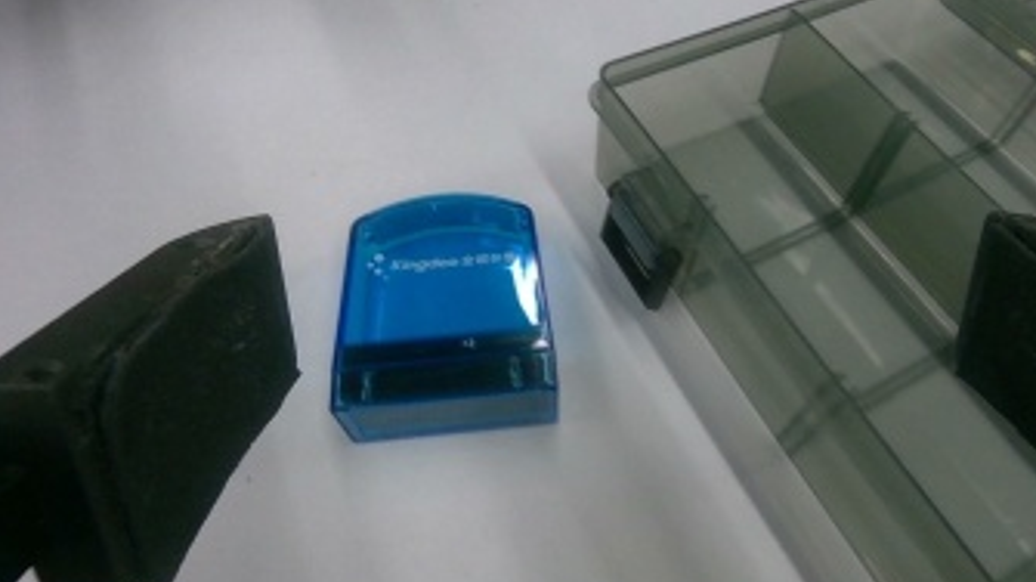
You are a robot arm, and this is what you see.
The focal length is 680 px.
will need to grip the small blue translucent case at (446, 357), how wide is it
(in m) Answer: 0.047 m
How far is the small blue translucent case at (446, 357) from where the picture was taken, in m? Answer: 0.153 m
